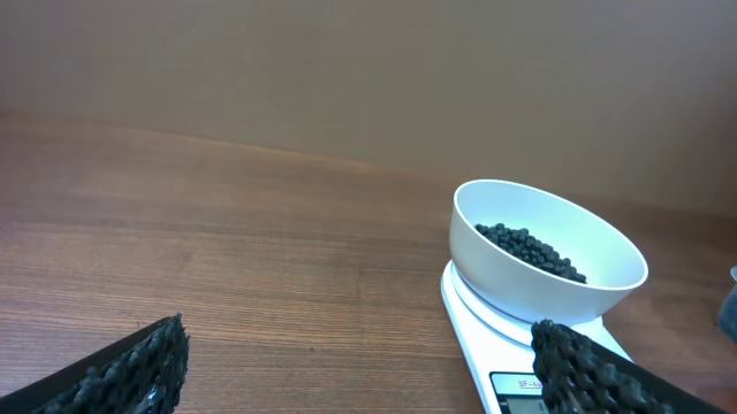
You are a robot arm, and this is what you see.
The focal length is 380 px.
[request] Could you estimate how far the bowl @ x=547, y=253 is from the camera? (in mm)
[reply] The depth is 375 millimeters.
[request] Could you estimate how far the spot at pixel x=460, y=335 is from the camera? (in mm)
[reply] The depth is 318 millimeters.
[request] Could you estimate how far the spot at pixel x=255, y=77 is from the camera? (in mm)
[reply] The depth is 542 millimeters.
